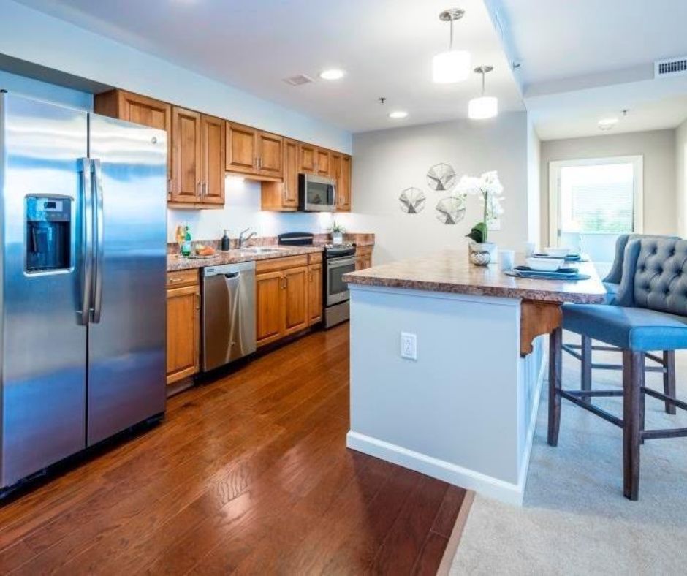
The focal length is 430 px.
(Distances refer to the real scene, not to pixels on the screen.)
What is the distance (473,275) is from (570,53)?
8.72ft

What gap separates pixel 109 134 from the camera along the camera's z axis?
7.31 ft

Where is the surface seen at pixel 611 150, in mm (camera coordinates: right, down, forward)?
(3794, -1952, 6152)

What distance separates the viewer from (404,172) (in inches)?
222

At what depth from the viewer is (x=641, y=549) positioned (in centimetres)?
156

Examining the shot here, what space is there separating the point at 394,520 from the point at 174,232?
9.75ft

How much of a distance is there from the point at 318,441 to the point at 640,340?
1628 millimetres

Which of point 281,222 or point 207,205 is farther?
point 281,222

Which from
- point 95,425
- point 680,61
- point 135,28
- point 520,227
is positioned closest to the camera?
point 95,425

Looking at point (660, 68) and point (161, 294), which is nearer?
point (161, 294)

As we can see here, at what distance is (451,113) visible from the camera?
492 cm

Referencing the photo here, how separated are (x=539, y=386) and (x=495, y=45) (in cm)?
237

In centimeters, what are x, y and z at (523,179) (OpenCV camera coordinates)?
(202, -122, 488)

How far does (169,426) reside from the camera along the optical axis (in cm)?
259

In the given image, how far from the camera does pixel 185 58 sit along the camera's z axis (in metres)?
3.30

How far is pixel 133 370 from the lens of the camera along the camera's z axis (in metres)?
2.42

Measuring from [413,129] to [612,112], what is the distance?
2.24 m

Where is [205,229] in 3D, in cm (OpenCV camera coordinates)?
(-131, -55, 409)

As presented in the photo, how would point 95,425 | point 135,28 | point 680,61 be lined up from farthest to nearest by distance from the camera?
point 680,61 > point 135,28 > point 95,425

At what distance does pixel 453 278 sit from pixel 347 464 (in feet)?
3.47

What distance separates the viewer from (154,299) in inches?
99.6

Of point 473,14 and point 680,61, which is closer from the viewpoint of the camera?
point 473,14

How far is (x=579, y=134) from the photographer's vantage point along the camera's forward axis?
20.1 ft
